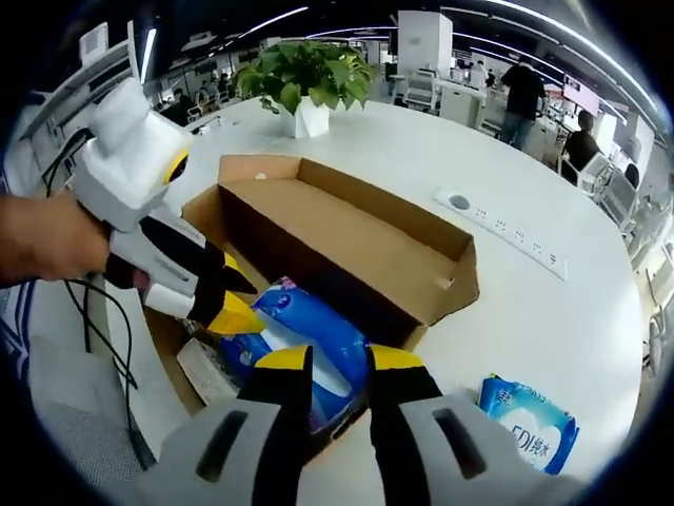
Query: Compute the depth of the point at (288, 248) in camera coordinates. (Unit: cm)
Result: 20.2 cm.
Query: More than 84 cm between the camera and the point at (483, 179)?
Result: No.
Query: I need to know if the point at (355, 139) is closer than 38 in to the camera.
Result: Yes.
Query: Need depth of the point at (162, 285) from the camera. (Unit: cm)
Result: 9.8 cm.
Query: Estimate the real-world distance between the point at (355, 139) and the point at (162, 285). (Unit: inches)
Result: 22.1 in.
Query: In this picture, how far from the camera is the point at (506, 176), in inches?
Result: 16.7 in.
